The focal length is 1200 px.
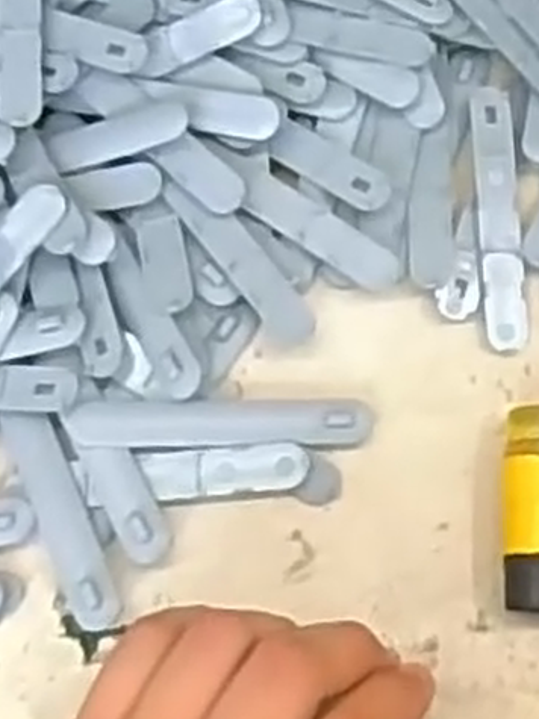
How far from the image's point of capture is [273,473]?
38.5 centimetres

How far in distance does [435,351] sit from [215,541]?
9.4cm

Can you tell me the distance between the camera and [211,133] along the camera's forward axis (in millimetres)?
409

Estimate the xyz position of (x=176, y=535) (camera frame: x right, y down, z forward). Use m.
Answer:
(-0.029, 0.055, 0.388)

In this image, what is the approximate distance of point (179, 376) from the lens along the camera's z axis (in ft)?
1.27

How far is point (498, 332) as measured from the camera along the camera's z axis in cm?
39.9

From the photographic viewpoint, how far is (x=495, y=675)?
37.1cm

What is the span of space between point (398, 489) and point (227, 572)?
61mm

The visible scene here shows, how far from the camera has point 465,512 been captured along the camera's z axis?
1.275 feet

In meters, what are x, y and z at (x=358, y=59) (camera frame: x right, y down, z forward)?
(0.031, -0.104, 0.412)

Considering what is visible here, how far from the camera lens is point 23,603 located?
1.275 ft

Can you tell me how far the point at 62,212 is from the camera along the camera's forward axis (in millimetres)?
395

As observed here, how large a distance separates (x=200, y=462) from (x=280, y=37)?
147 millimetres

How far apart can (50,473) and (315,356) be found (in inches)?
3.64

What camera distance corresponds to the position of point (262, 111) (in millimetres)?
408

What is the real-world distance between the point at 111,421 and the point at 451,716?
141 millimetres

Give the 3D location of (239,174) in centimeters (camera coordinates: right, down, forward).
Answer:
(-1.0, -6.3, 40.7)

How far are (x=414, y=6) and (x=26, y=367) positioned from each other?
179 mm
